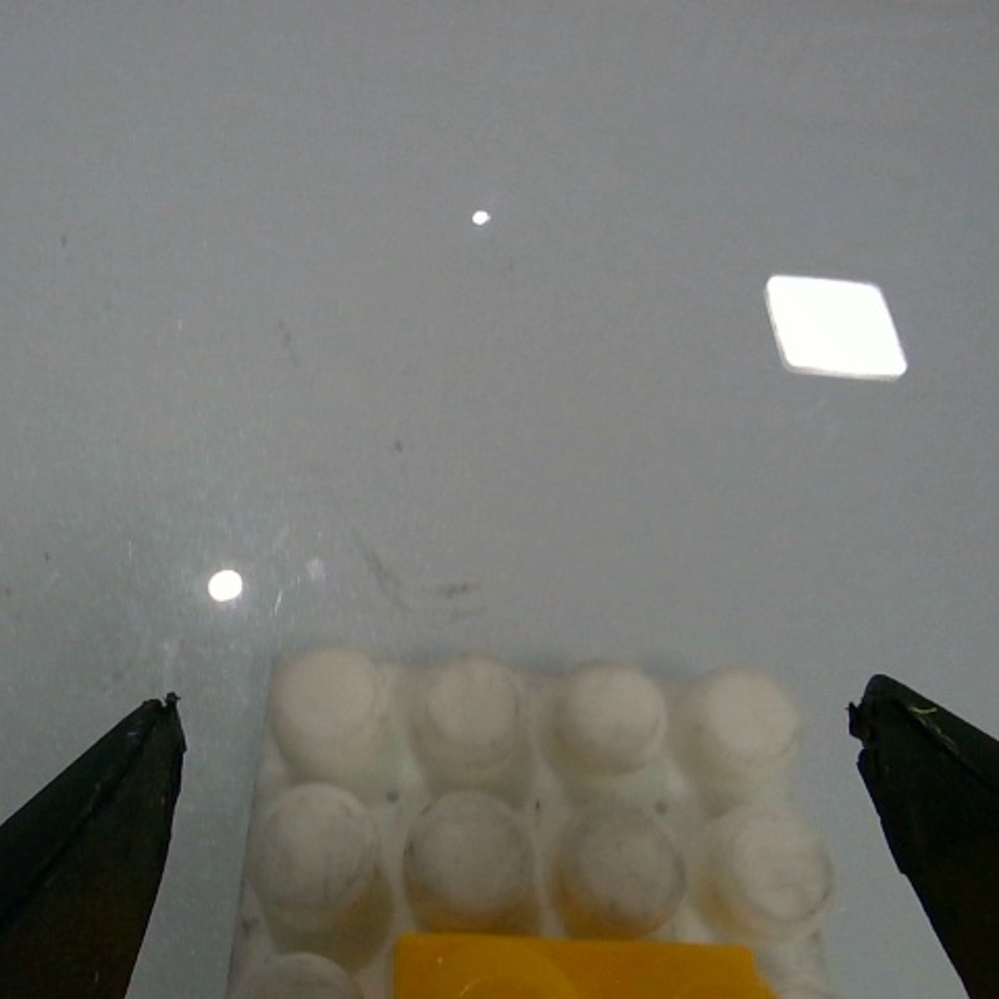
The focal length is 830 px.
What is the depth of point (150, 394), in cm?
25.6
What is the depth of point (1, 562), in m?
0.22
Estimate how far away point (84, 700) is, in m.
0.20
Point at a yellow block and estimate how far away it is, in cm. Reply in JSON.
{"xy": [438, 966], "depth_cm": 12.3}
